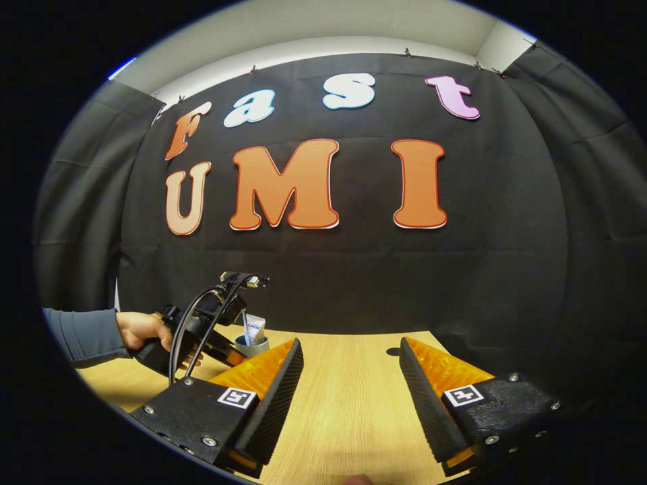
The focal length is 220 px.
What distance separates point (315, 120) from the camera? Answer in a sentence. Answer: Point (315, 120) sits about 66.3 cm away.
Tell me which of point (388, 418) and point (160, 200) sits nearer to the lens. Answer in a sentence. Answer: Point (388, 418) is closest.
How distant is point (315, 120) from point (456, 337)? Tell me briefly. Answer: About 96.9 cm, straight-line.
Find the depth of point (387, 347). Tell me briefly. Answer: Roughly 57.3 cm from the viewpoint.
